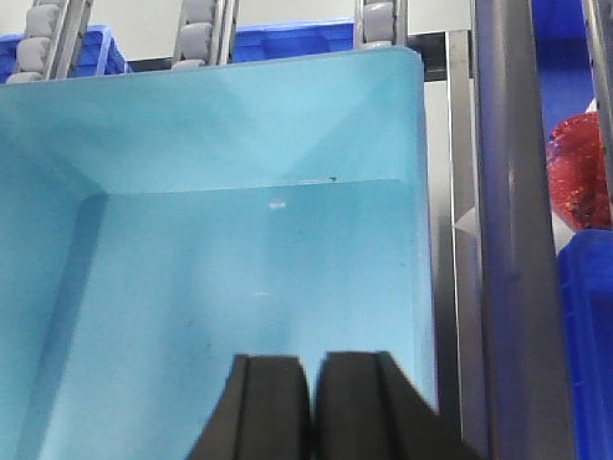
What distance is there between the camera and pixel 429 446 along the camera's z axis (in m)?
0.084

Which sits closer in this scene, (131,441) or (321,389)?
(321,389)

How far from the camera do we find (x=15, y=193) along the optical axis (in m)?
0.383

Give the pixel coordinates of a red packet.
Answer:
(583,174)

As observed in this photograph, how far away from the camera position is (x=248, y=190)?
1.386ft

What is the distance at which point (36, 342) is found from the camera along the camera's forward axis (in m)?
0.394

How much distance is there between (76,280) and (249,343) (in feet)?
0.467

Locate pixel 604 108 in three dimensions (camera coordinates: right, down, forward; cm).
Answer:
(20.4, -8.3, 42.5)

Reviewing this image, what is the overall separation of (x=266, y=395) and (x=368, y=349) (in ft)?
0.902

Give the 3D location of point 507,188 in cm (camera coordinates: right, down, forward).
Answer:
(11.6, -2.4, 35.6)

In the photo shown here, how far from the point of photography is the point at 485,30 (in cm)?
41.1

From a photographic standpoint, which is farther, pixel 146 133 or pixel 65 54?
pixel 65 54

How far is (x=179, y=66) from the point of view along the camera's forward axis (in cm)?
37.8

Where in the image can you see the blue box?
(218, 286)

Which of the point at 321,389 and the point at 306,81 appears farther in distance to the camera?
the point at 306,81

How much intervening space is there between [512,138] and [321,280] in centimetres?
14.2

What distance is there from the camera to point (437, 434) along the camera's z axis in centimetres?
8.6

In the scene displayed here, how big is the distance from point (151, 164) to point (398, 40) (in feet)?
0.707

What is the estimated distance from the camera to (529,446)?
0.978 ft
